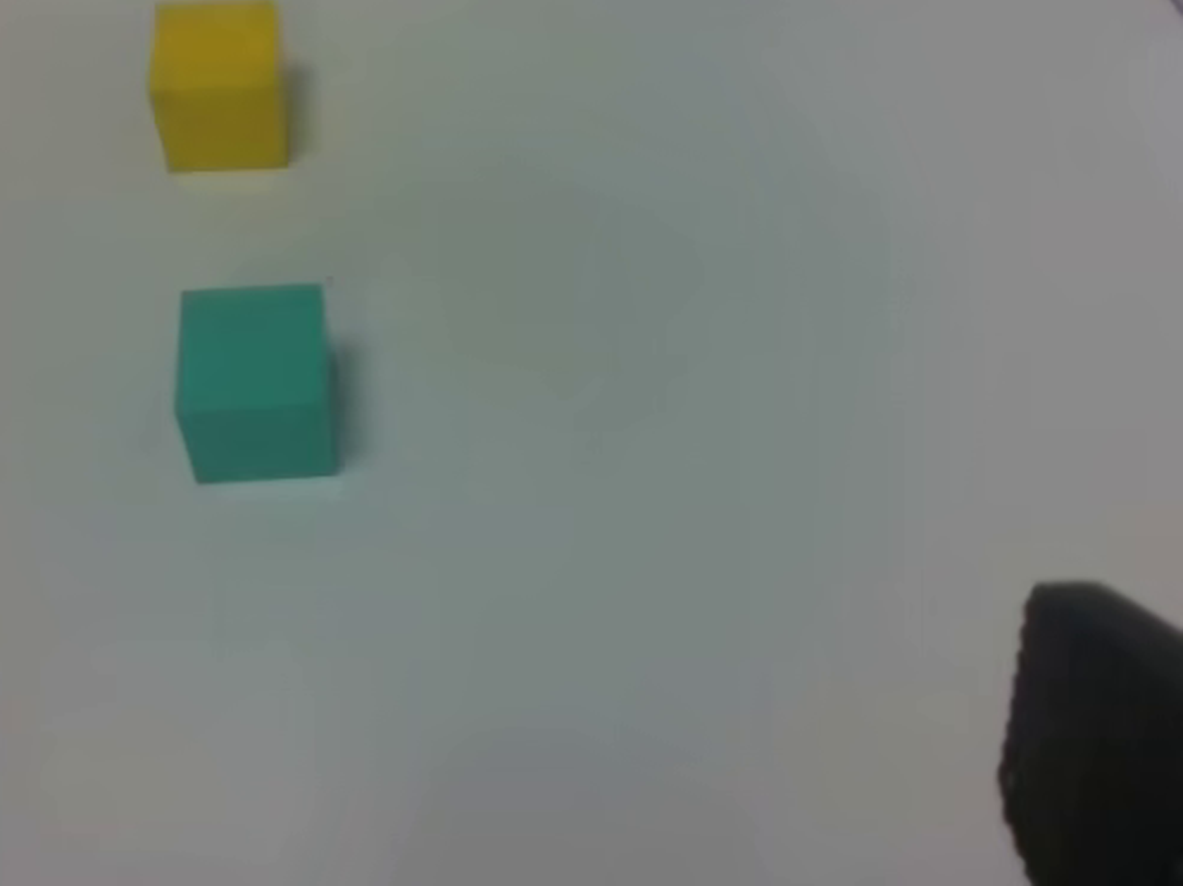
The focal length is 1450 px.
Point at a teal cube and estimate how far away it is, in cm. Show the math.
Pixel: (255, 379)
Endpoints: (249, 289), (260, 479)
Span in pixels = √((260 - 249)² + (479 - 289)²) = 190 px
Actual span ≈ 5.3 cm
Depth = focal length × actual span / span in pixels = 1450 × 5.3 / 190 = 40.4 cm
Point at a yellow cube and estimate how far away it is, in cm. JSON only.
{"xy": [220, 84], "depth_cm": 44.8}
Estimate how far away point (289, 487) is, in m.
0.402
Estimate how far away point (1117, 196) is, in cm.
47.0
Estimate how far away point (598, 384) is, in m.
0.425
